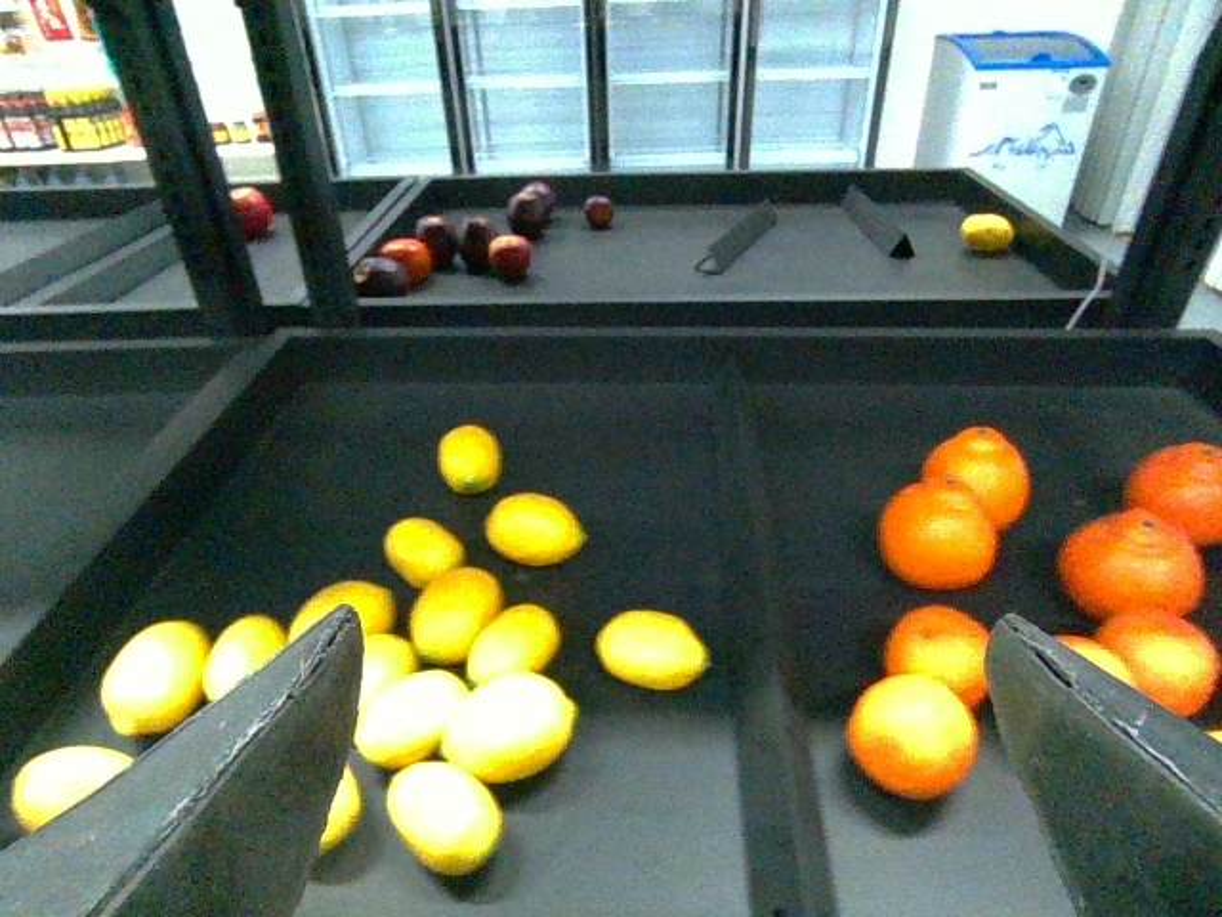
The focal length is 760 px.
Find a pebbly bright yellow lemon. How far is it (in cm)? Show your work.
Pixel: (531, 530)
Opposite edges: (485, 530), (583, 530)
Span in pixels = 583 - 485 = 98 px
Real span ≈ 8.8 cm
Depth = focal length * real span / span in pixels = 760 * 8.8 / 98 = 68.2 cm
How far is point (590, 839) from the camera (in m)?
0.48
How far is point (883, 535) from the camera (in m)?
0.66
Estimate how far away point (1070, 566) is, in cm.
61.2
